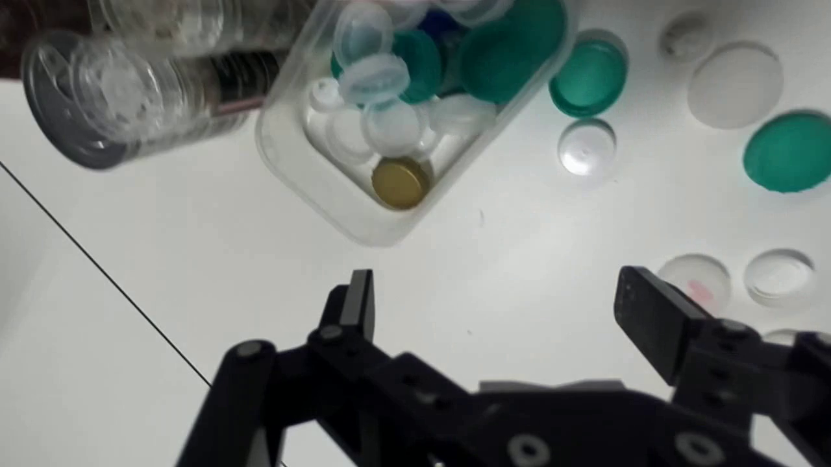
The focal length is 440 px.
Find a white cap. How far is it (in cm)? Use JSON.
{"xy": [587, 148], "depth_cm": 26.1}
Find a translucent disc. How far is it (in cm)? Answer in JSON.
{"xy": [735, 85], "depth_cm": 22.8}
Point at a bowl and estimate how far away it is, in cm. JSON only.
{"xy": [318, 185], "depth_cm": 31.6}
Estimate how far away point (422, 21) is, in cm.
24.7
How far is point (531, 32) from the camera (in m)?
0.23
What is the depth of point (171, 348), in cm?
47.3
